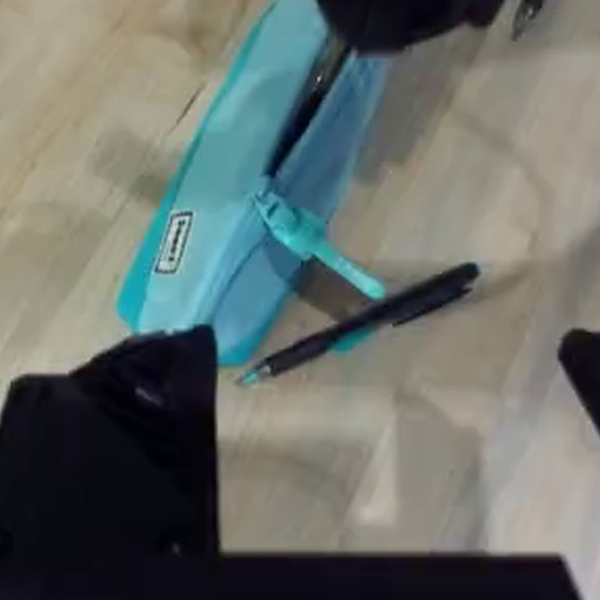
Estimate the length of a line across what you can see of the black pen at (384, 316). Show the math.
Real size ≈ 14.2 cm
Opposite edges: (239, 382), (477, 274)
Size in pixels = √((477 - 239)² + (382 - 274)²) = 261 px
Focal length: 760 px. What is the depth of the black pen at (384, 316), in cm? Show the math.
Distance from the camera = focal length · real size / size in pixels = 760 · 14.2 / 261 = 41.3 cm
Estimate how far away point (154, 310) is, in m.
0.36
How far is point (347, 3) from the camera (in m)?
0.28
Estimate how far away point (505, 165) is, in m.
0.44
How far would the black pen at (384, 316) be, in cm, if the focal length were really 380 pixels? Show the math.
Distance from the camera = focal length · real size / size in pixels = 380 · 14.2 / 261 = 20.7 cm
